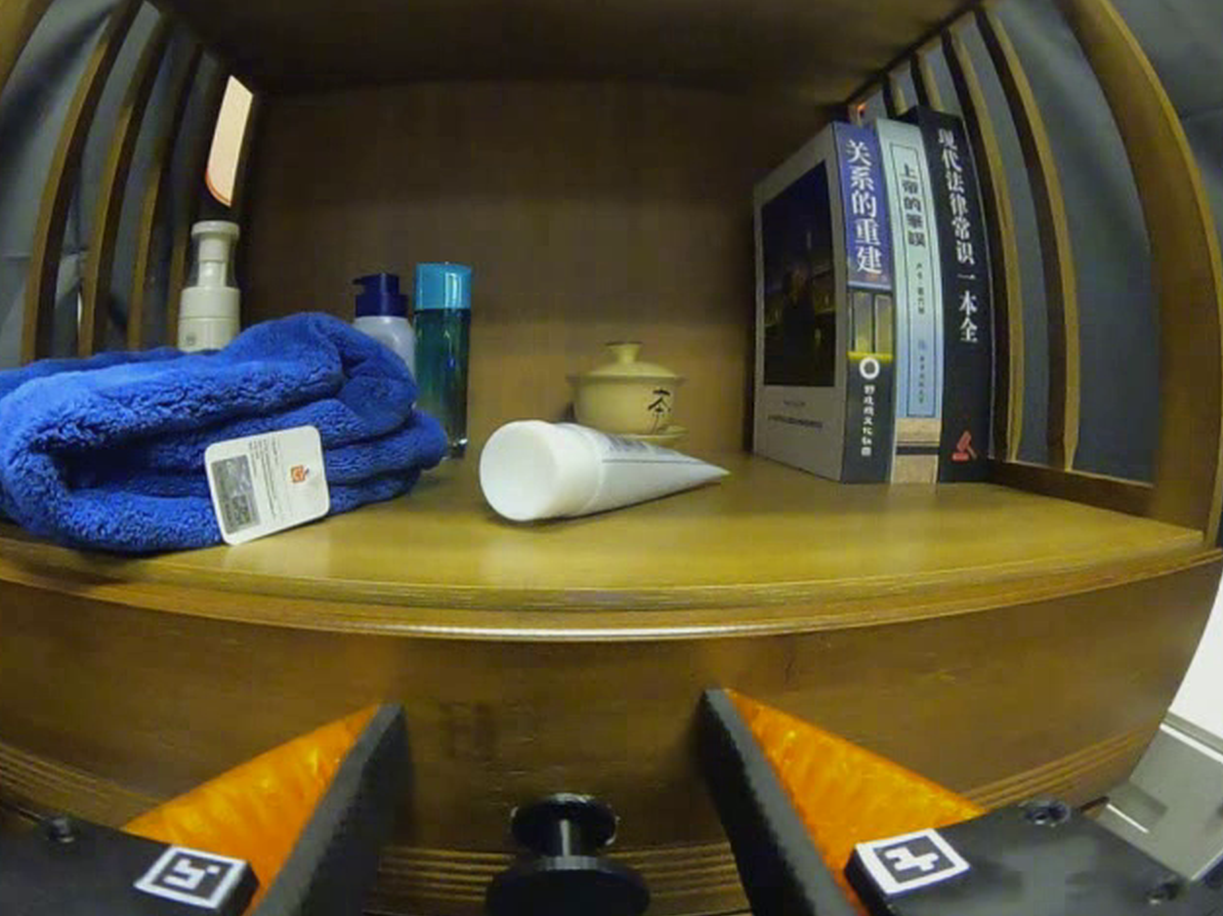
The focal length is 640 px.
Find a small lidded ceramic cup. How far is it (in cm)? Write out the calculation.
Pixel: (626, 391)
Endpoints: (573, 383), (677, 396)
Size in the image = √((677 - 573)² + (396 - 383)²) = 105 px
Real size ≈ 7.5 cm
Depth = focal length × real size / size in the image = 640 × 7.5 / 105 = 45.7 cm
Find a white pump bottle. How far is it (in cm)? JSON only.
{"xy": [210, 288], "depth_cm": 39.9}
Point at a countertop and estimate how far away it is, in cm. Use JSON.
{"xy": [846, 532], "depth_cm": 22.6}
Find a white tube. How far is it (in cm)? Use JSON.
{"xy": [583, 469], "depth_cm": 23.9}
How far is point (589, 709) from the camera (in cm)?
15.0
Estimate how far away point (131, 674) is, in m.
0.151
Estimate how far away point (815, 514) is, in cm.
26.2
